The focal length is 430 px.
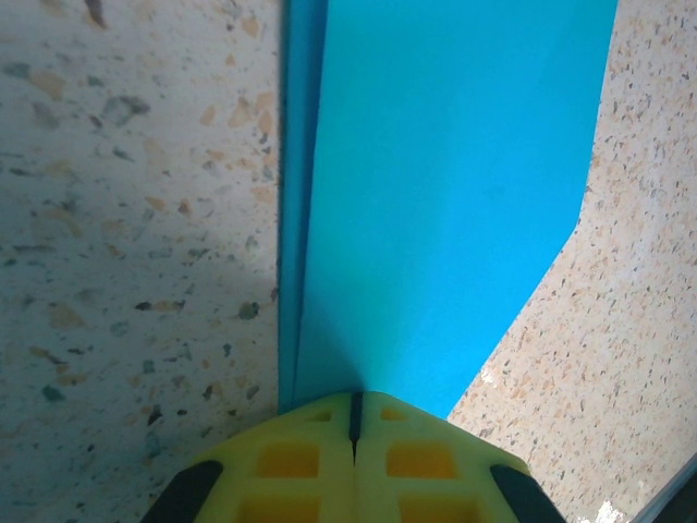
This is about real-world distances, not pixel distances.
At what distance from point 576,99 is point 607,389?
4.63 inches

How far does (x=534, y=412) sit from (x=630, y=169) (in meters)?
0.08

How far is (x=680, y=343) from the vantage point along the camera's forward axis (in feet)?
0.65

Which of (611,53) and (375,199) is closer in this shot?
(375,199)

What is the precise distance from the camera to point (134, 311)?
65mm

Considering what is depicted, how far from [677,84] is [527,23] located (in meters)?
0.08

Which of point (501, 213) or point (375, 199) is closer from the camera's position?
point (375, 199)

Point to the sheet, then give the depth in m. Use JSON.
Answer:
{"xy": [436, 196], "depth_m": 0.089}

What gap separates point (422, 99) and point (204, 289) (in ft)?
0.17

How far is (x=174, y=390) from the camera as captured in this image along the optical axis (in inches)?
2.81

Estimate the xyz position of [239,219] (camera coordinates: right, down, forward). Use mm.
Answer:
(-18, -7, 70)

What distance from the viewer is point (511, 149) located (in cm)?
9.9

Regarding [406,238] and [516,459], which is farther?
[406,238]

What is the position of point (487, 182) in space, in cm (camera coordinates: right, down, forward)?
(3.2, -1.8, 9.7)

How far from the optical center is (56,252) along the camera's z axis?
57 millimetres

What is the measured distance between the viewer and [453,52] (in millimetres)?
82

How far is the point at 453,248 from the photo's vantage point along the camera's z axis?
9.5 centimetres

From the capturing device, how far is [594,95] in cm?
11.3
